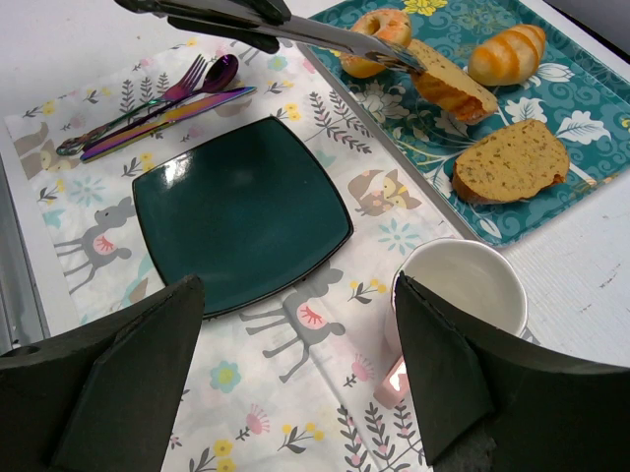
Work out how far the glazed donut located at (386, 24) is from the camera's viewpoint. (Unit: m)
approximately 0.425m
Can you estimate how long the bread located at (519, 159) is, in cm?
approximately 11.6cm
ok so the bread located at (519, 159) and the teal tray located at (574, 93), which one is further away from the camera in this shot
the teal tray
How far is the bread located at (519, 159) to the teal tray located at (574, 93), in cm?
approximately 14.5cm
